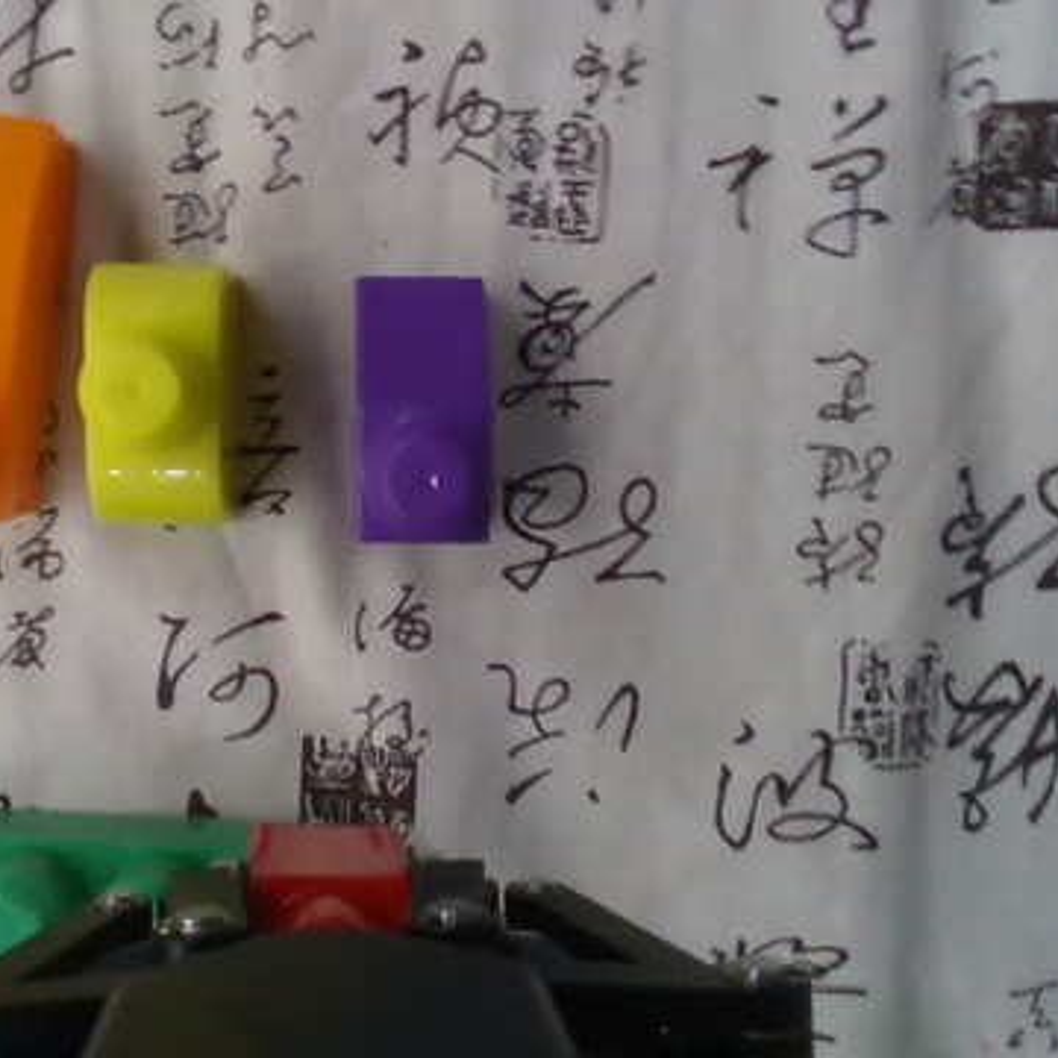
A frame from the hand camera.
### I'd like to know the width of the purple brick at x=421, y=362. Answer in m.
0.030m

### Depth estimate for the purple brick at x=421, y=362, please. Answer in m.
0.301m

